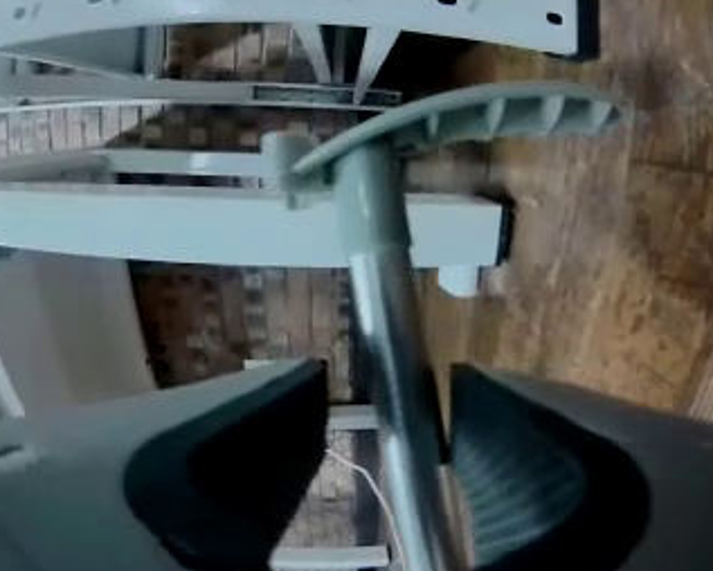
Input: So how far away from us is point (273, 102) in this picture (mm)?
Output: That's 628 mm.
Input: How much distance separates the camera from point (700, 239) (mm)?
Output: 90 mm, roughly.
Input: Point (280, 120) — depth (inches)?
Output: Roughly 27.5 in.
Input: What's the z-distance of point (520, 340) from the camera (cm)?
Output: Close to 23.9 cm.
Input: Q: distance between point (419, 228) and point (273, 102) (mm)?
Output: That's roughly 561 mm.
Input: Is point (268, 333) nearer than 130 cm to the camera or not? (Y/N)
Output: Y
